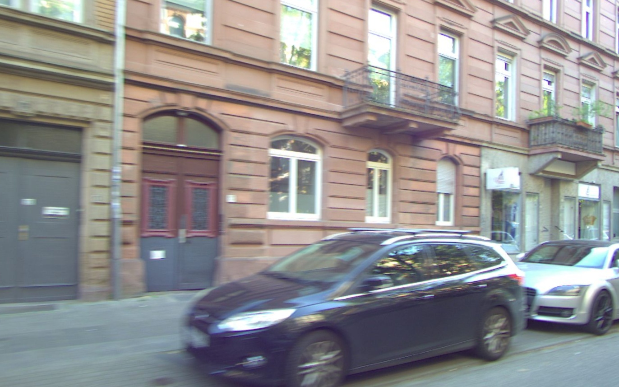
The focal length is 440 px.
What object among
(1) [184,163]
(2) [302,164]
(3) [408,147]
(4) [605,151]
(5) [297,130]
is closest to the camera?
(1) [184,163]

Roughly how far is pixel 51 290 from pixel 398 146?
9.10m

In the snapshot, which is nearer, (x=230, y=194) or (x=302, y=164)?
(x=230, y=194)

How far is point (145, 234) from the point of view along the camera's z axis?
869 centimetres

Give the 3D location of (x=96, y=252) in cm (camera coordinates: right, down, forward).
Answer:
(-387, 103, 777)

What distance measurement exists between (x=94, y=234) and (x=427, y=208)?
29.8ft

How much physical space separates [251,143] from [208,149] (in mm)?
999

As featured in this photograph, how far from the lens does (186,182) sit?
9.24 metres

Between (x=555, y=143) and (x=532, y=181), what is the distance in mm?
1540

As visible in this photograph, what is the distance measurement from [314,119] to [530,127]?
8.94 m

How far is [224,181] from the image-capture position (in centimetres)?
946

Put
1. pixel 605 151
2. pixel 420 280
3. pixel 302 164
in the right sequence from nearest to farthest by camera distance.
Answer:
pixel 420 280
pixel 302 164
pixel 605 151

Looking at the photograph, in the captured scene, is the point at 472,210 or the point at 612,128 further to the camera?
the point at 612,128

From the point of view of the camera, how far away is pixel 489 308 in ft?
17.9

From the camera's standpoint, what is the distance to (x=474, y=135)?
14.5 m

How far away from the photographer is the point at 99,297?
766cm

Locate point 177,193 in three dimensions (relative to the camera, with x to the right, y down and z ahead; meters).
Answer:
(-2.77, 0.01, 9.11)

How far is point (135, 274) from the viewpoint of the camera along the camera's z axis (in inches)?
319

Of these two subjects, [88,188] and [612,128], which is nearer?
[88,188]

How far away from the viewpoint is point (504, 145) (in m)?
15.3

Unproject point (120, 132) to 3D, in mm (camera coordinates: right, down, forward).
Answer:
(-3583, -1112, 8219)

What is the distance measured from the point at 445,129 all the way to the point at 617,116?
1313 centimetres

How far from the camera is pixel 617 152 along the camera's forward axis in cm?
2020
